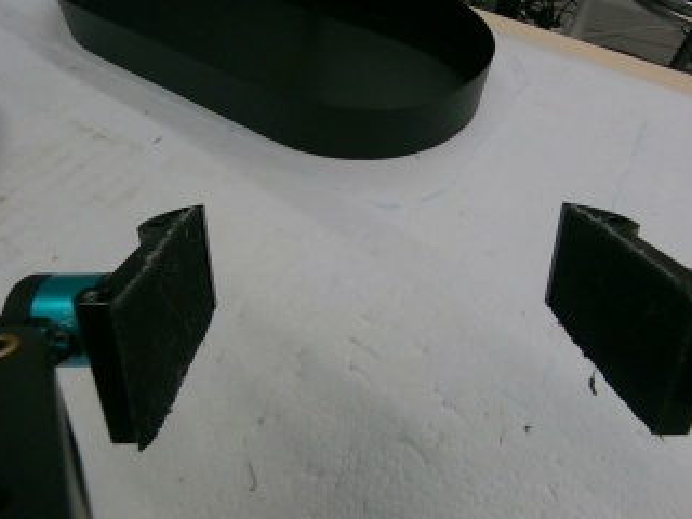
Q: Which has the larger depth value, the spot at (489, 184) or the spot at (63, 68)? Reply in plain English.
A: The spot at (63, 68) sits farther back.
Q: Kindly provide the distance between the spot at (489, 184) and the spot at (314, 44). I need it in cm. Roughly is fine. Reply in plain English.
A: It comes to 16 cm.
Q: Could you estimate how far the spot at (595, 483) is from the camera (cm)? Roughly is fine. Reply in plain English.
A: I'd say 14 cm.
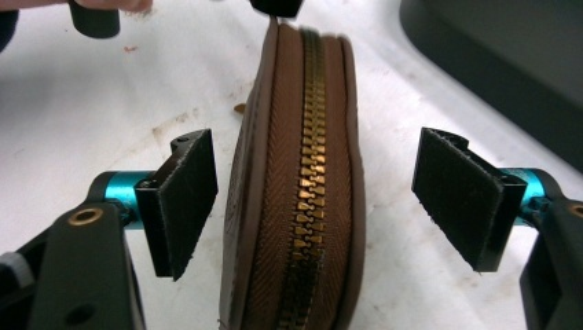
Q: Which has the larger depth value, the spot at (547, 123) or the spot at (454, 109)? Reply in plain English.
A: The spot at (454, 109) sits farther back.
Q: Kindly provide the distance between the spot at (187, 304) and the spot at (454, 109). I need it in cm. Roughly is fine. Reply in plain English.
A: It comes to 17 cm.
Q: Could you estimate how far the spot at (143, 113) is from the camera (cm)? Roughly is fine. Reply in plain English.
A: I'd say 19 cm.
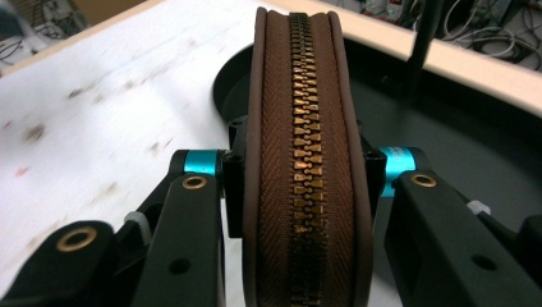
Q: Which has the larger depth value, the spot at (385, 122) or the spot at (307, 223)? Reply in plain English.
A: The spot at (385, 122) sits farther back.
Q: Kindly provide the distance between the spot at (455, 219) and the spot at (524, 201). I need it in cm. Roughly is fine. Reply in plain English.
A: It comes to 16 cm.
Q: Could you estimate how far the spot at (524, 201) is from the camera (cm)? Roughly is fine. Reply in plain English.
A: I'd say 17 cm.
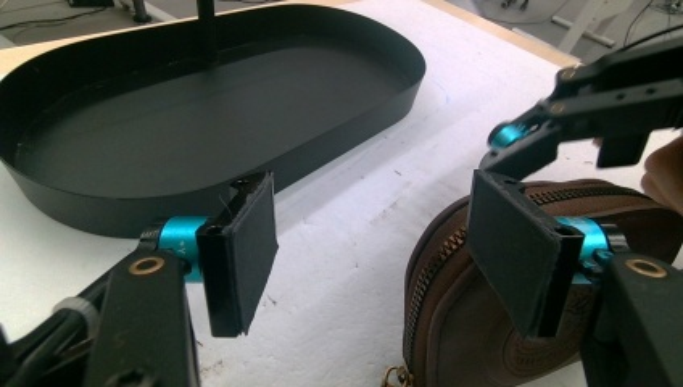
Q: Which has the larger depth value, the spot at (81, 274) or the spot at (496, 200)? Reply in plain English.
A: The spot at (81, 274) sits farther back.
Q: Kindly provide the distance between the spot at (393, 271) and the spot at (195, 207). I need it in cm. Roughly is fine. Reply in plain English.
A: It comes to 10 cm.
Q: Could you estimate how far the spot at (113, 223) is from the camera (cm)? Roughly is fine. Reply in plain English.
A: I'd say 16 cm.
